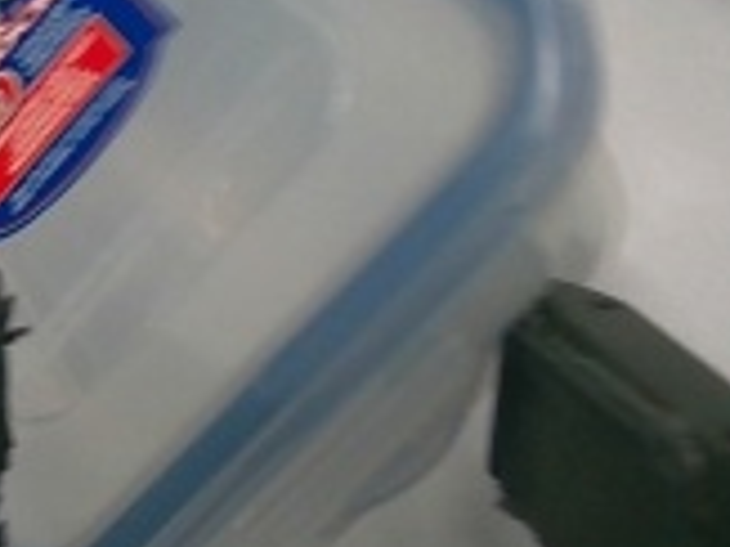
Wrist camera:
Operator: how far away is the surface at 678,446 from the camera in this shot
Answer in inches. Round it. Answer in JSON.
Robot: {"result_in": 3}
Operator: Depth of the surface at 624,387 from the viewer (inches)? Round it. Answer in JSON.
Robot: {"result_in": 3}
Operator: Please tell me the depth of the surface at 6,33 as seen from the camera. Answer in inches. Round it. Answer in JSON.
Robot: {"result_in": 5}
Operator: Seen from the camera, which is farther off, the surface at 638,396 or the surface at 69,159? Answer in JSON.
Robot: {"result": "surface at 69,159"}
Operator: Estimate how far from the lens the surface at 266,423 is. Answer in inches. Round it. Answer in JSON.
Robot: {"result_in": 3}
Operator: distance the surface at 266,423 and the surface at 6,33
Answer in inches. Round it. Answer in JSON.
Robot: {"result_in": 3}
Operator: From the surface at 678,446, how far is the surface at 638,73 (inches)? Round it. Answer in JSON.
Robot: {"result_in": 4}
